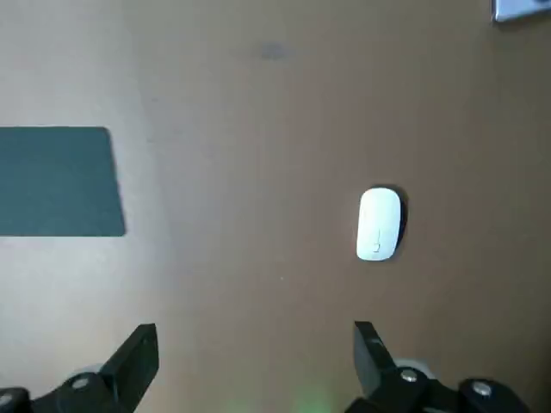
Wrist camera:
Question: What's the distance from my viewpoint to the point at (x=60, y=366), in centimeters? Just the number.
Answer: 59.7

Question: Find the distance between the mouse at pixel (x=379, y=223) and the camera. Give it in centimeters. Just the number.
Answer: 48.9

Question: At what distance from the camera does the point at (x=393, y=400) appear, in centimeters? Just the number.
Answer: 8.6

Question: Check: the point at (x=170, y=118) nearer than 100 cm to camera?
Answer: Yes

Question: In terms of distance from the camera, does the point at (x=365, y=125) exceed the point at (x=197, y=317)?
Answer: No

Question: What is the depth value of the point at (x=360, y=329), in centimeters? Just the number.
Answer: 13.2

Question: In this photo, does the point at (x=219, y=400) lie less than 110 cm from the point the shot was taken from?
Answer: Yes

